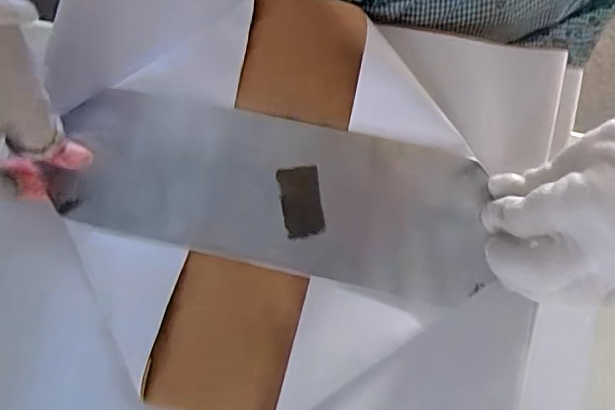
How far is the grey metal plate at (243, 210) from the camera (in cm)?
32.5
